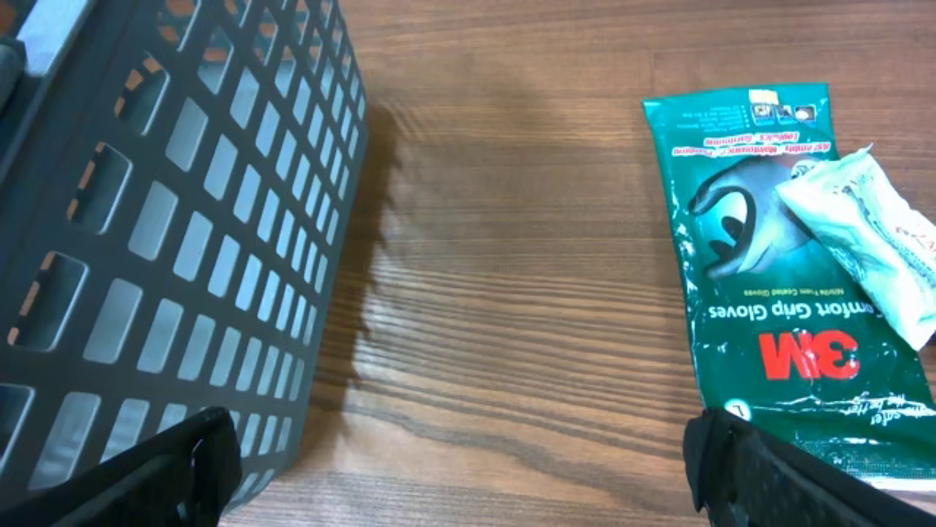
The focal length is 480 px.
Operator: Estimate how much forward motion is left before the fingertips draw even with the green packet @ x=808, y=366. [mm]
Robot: 171 millimetres more.
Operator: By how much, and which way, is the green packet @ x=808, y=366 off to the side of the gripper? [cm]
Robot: Roughly 21.6 centimetres to the right for the green packet @ x=808, y=366.
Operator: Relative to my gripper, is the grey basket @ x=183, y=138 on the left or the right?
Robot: That's left.
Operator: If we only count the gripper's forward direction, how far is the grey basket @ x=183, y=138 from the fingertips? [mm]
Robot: About 109 millimetres.
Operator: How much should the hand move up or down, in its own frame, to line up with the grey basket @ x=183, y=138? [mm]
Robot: The gripper's vertical error to the grey basket @ x=183, y=138, expressed in its own frame, is 37 millimetres up.
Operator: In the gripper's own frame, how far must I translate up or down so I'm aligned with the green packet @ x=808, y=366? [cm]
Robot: In the end effector's frame, the vertical correction needed to align with the green packet @ x=808, y=366 is 11.8 centimetres down.
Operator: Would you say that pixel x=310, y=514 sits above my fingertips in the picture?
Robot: No.
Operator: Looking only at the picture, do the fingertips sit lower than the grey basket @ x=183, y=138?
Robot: Yes.
